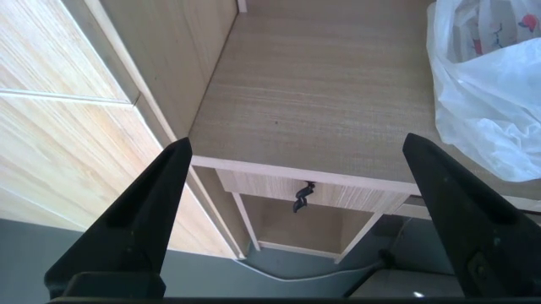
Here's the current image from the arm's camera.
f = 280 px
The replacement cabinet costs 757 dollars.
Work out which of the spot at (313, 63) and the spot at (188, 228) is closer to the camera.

The spot at (313, 63).

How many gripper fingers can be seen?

There are two gripper fingers.

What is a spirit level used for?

A spirit level is used to check whether a surface is perfectly horizontal or vertical.

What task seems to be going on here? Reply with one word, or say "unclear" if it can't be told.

Unclear

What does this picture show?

It shows a wooden surface with a white plastic bag on it, a dark handle on the front panel below, an open compartment underneath, and black gripper fingers in the foreground.

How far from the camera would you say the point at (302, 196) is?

38.6 centimeters.

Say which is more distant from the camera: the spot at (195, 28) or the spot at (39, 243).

The spot at (39, 243).

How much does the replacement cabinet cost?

The replacement cabinet costs 757 dollars.

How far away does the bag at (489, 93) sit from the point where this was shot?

30.7 centimeters.

